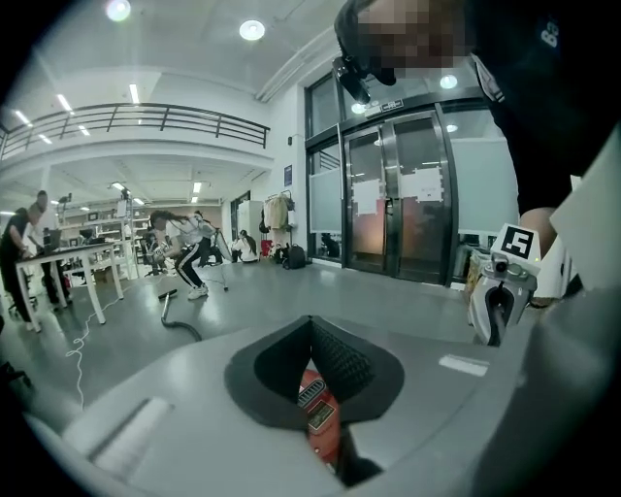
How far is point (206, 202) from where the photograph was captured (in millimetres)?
6359

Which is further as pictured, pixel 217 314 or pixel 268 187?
pixel 268 187

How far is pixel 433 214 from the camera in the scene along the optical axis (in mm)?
1525

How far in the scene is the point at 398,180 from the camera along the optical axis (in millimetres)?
1773

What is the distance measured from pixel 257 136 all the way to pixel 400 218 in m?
3.904

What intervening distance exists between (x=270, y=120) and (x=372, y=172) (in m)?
3.417

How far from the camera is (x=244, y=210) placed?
12.354 ft

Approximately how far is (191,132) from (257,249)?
3.117 meters

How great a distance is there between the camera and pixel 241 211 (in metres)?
3.946

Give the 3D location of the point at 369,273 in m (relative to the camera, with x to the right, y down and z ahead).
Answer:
(0.958, 0.445, 2.248)

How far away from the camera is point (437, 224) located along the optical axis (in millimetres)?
1507

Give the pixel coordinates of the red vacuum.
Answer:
(317, 416)

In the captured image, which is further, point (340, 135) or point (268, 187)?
point (268, 187)

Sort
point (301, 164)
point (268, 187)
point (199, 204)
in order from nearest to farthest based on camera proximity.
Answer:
point (301, 164) → point (268, 187) → point (199, 204)

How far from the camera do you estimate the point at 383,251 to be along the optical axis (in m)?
2.087

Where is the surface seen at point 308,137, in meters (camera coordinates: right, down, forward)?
(-0.040, -2.441, 2.851)

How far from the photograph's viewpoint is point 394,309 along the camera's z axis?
3.945 ft

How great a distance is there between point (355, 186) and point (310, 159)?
1.353 meters
